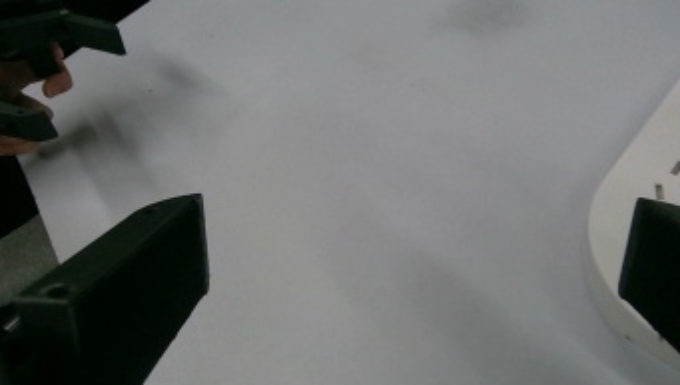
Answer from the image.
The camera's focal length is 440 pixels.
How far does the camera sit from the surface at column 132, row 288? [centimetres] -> about 7.2 cm
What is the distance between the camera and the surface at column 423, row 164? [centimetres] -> about 25.5 cm
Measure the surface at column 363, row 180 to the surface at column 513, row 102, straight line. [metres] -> about 0.102 m
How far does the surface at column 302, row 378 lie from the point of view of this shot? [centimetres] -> about 21.5 cm
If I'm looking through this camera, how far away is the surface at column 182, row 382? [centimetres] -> about 24.0 cm
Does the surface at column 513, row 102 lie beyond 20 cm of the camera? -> yes
